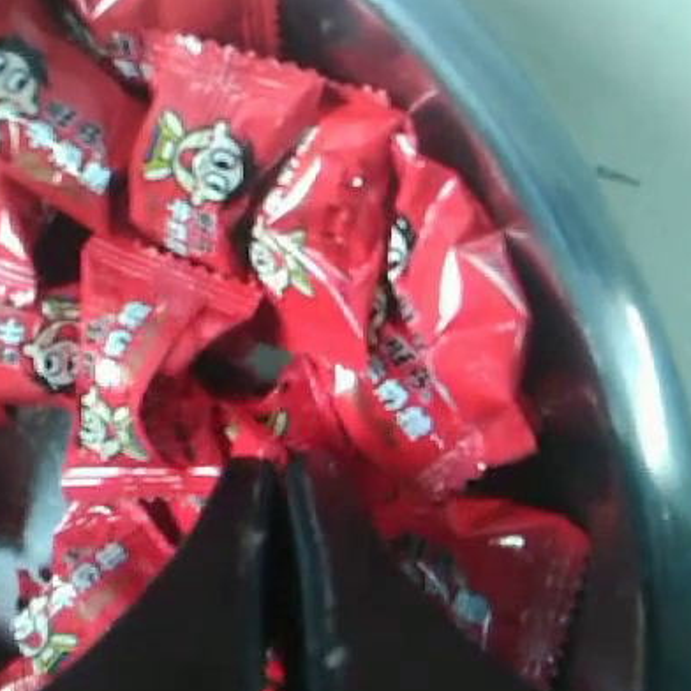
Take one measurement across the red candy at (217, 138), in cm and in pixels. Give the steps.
Physical span ~ 3.2 cm
Opposite edges: (182, 254), (243, 53)
Span in pixels = sqrt((243 - 182)**2 + (254 - 53)**2) = 210 px
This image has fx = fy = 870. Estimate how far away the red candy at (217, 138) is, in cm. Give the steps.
Distance = focal length * physical span / span in pixels = 870 * 3.2 / 210 = 13.3 cm
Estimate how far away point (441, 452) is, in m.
0.123
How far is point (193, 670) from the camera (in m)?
0.068
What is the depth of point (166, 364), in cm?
12.7
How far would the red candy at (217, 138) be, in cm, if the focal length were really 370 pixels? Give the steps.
Distance = focal length * physical span / span in pixels = 370 * 3.2 / 210 = 5.6 cm
